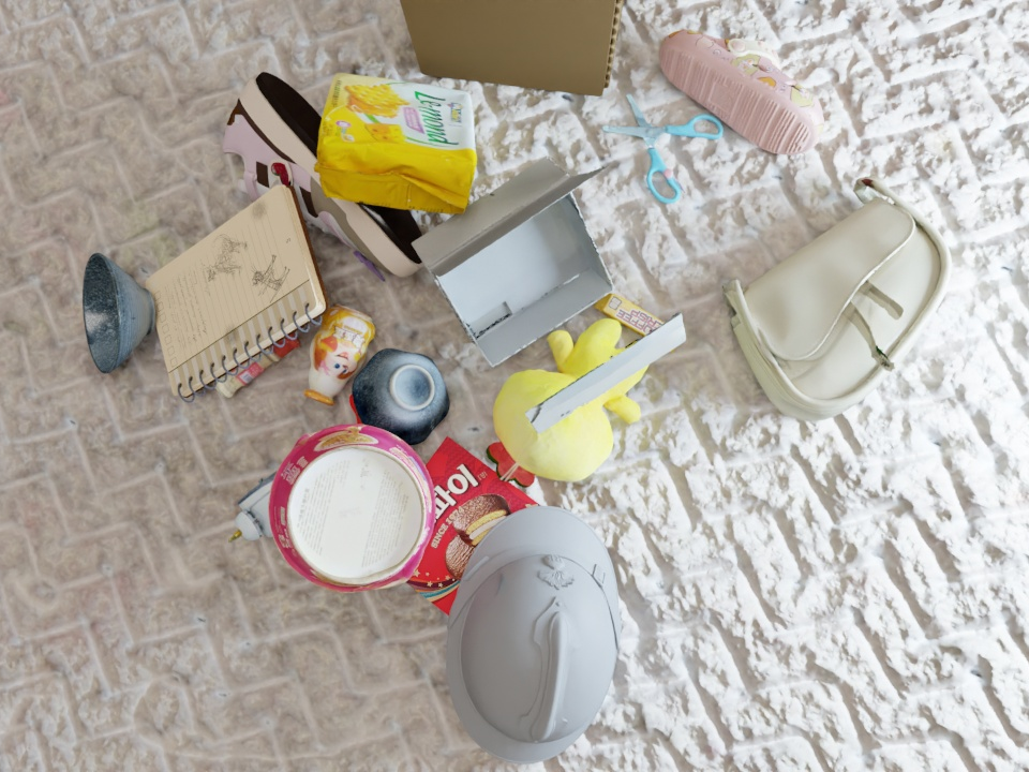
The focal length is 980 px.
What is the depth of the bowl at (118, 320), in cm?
112.6
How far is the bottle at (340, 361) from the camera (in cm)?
109.2
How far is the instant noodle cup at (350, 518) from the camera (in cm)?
100.3
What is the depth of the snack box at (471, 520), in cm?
106.5
